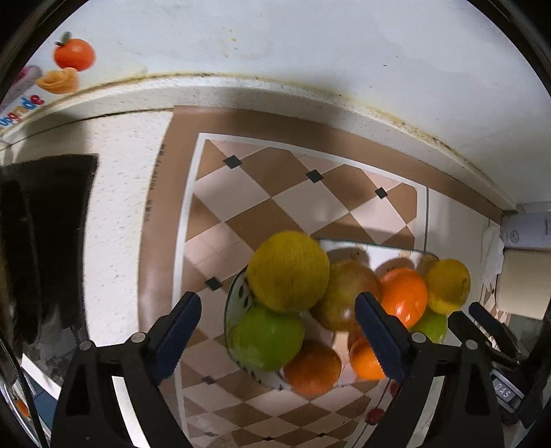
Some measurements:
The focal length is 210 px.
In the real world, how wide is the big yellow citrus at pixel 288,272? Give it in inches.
Roughly 2.1 in.
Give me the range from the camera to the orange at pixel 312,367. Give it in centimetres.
About 14.5 cm.
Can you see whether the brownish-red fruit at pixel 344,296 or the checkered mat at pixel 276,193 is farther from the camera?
The more distant is the checkered mat.
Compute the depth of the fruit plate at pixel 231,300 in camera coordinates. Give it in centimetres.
Somewhere near 16.5 cm.
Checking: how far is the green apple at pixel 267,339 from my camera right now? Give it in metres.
About 0.138 m from the camera.
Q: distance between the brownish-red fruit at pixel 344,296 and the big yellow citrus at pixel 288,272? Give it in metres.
Roughly 0.051 m in a straight line.
